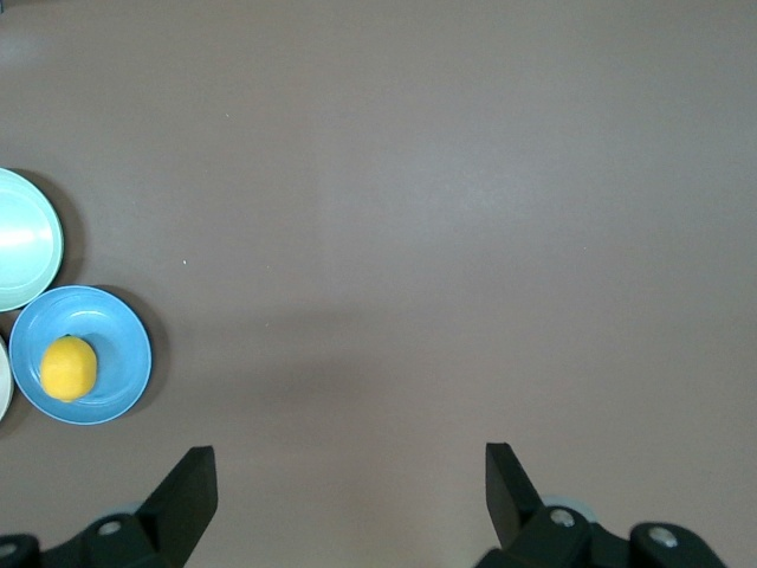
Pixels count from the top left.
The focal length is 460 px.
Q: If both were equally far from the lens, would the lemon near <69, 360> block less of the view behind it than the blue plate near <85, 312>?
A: yes
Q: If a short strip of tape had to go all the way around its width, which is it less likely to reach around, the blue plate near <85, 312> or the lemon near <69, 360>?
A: the blue plate
